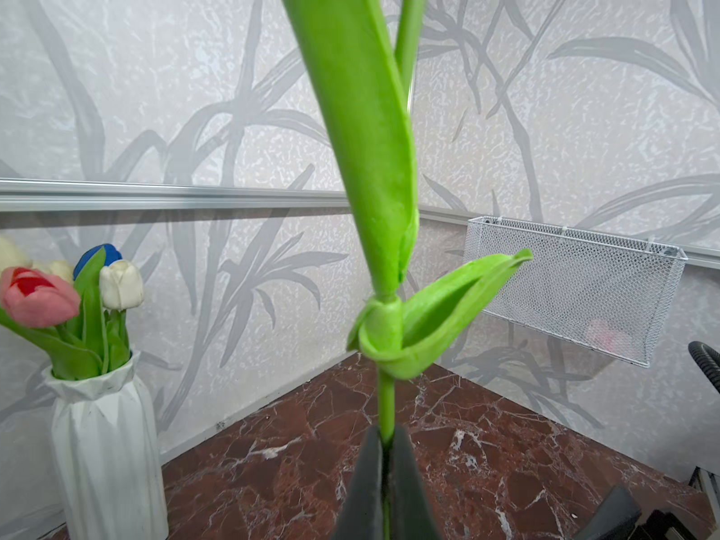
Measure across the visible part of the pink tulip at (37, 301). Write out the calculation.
Physical size ~ 3.6 cm
Edge pixels: (30, 327), (45, 274)
Apparent size = sqrt((45 - 30)**2 + (327 - 274)**2) = 55 px
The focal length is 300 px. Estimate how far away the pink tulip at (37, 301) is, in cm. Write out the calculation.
Distance from the camera = focal length * physical size / apparent size = 300 * 3.6 / 55 = 19.6 cm
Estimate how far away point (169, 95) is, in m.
0.417
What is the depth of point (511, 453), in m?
0.556
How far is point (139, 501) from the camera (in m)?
0.329
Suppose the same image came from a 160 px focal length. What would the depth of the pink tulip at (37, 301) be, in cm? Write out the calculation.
Distance from the camera = focal length * physical size / apparent size = 160 * 3.6 / 55 = 10.5 cm
